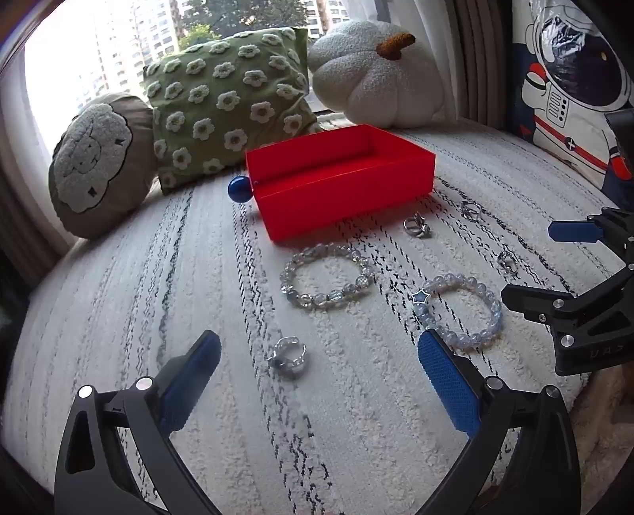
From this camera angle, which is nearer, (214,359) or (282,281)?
(214,359)

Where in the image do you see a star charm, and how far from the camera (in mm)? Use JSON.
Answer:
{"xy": [421, 296], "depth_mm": 167}

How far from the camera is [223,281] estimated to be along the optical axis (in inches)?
8.76

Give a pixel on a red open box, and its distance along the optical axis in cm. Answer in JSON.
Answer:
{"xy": [341, 178], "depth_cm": 22.0}

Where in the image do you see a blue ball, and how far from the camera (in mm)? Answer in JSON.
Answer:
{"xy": [240, 189], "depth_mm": 273}

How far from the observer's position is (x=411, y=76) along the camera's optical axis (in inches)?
15.23

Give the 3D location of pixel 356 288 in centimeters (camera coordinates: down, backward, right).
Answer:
(1.9, -18.2, 3.1)

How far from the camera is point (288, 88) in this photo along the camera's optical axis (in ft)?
1.314

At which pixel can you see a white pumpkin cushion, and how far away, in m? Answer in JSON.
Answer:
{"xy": [377, 75], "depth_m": 0.392}

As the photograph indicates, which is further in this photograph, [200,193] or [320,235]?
[200,193]

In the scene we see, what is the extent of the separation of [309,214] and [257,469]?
0.715 ft

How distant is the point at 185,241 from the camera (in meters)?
0.289

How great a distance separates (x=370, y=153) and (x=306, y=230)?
0.732 feet

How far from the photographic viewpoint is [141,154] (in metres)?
0.390

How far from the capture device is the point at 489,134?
0.445 m

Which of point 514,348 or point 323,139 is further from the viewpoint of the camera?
point 323,139

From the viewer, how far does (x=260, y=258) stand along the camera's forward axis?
0.775 ft

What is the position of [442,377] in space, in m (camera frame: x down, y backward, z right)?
(0.046, -0.081, 0.051)

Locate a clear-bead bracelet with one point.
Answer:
(327, 281)

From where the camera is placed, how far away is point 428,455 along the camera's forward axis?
9.4 centimetres

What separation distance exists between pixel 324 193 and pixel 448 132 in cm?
44.8

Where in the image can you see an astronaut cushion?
[575, 87]

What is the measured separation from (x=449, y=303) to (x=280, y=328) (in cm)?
13.0
